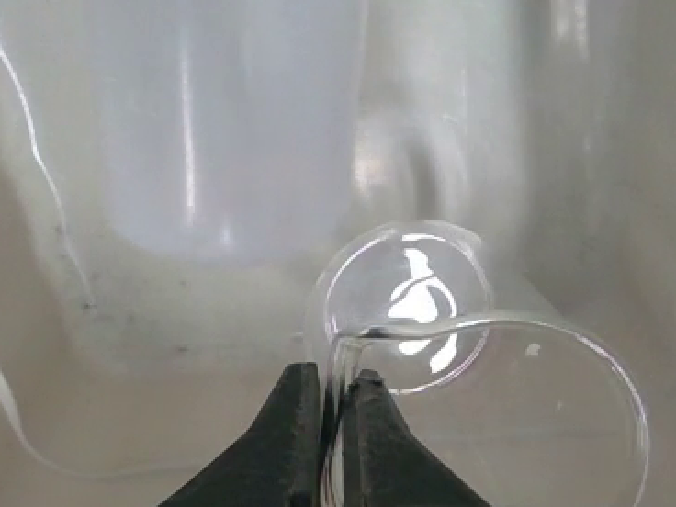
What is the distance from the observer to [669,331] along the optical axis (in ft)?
0.72

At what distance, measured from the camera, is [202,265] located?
0.24 metres

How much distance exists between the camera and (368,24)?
201mm

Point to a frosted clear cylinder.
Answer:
(219, 70)

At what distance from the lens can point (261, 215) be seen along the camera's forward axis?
228 millimetres

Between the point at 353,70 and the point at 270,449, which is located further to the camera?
the point at 353,70

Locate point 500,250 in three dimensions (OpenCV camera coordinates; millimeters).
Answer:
(47, -1, 231)

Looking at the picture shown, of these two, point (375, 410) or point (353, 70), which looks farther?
point (353, 70)

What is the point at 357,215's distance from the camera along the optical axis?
0.749 ft

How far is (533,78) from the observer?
20.8cm

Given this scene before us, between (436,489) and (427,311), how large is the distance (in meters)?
0.13

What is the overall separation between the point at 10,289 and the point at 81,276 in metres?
0.02

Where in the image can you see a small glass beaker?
(513, 383)

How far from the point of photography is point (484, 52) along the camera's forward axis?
205 millimetres

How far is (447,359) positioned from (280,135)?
0.08 m

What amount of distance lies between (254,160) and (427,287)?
0.192ft

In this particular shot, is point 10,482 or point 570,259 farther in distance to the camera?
point 570,259

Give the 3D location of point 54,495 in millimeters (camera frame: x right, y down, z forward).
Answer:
(-78, 66, 215)

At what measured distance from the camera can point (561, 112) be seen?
0.21 m
